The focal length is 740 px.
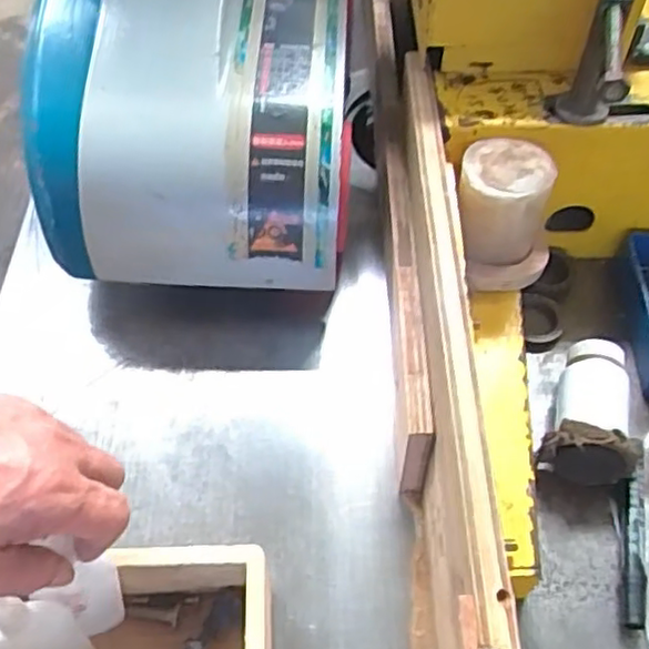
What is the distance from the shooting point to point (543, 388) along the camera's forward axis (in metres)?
0.56

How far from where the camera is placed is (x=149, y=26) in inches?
22.10

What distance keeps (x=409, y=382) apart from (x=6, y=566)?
0.818 ft

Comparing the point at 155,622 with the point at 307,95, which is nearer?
the point at 155,622

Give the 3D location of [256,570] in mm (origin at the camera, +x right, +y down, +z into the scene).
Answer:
(-38, 138, 411)

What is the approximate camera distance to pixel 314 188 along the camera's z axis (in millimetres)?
526

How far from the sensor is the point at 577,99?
525 mm

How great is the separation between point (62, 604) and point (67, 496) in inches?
4.02

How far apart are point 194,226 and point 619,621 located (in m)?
0.39

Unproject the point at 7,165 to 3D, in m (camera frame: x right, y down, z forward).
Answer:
(-0.816, -0.408, 1.917)

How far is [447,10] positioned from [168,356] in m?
0.33

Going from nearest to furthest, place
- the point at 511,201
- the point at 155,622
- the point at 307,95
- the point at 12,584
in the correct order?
the point at 12,584 → the point at 155,622 → the point at 511,201 → the point at 307,95

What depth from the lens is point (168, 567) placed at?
41.3 cm

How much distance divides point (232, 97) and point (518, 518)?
0.35 metres

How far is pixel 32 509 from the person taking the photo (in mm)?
317

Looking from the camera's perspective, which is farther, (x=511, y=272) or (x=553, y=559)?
(x=511, y=272)

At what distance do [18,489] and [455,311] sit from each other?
251mm

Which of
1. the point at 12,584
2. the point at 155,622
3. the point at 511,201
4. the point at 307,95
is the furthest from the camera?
the point at 307,95

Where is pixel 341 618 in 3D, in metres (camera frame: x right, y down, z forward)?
(0.011, 0.186, 0.464)

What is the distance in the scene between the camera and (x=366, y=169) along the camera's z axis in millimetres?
706

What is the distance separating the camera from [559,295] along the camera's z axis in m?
0.62

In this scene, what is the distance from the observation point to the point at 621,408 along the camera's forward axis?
1.719 feet
